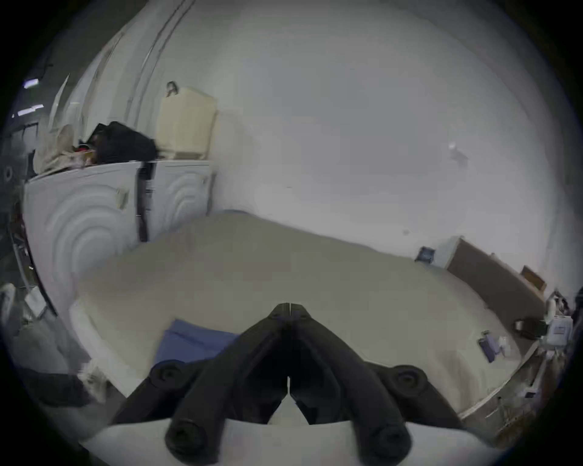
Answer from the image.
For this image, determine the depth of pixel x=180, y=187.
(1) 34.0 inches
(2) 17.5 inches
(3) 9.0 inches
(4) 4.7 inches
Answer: 1
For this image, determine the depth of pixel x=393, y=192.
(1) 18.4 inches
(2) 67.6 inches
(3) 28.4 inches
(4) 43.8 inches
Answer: 4
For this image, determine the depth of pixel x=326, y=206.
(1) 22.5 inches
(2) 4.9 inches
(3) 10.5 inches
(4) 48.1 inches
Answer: 4
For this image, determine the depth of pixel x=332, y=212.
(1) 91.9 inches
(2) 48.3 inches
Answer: 2
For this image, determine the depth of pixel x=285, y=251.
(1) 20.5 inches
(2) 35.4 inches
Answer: 2
